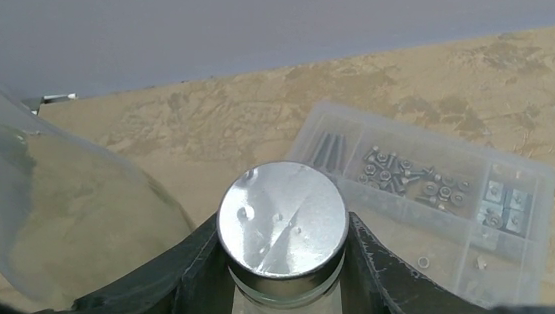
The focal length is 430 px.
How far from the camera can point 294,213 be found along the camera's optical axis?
0.116 m

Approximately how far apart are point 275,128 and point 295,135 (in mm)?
22

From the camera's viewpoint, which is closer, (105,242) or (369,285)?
(369,285)

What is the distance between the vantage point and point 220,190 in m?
0.397

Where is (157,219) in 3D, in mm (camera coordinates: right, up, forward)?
(-61, -32, 226)

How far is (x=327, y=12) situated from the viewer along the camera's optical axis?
425 millimetres

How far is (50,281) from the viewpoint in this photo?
0.195 metres

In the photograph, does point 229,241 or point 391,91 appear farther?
point 391,91

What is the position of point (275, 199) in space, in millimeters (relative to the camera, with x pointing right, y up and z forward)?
(0, -12, 119)

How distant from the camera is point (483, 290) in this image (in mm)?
297

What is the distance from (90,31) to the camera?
1.404ft

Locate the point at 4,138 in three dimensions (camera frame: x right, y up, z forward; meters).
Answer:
(-0.098, 0.007, 0.162)

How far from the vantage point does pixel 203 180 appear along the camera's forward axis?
40.5 cm

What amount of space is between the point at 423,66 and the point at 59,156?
1.207 feet

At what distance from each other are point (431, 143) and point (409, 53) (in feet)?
0.508

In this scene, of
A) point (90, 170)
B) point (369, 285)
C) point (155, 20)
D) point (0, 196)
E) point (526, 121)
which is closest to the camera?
point (369, 285)

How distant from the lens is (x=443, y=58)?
17.46 inches

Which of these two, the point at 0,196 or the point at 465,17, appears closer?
the point at 0,196

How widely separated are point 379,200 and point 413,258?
0.052 metres

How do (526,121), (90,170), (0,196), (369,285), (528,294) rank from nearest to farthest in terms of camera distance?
(369,285) → (0,196) → (90,170) → (528,294) → (526,121)

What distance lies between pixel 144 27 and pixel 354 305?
15.49 inches

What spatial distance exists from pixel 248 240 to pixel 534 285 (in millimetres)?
290

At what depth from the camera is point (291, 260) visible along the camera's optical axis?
10.9 cm
